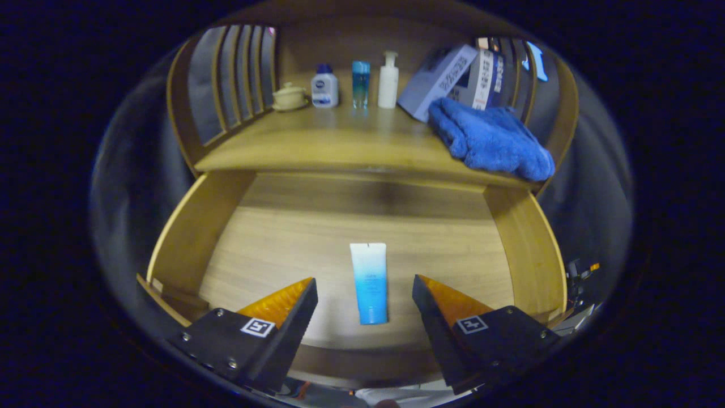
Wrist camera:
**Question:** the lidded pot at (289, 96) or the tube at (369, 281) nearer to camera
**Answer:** the tube

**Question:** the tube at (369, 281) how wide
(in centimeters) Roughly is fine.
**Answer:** 4 centimeters

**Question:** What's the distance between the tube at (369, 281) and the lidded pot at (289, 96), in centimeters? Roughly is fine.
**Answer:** 45 centimeters

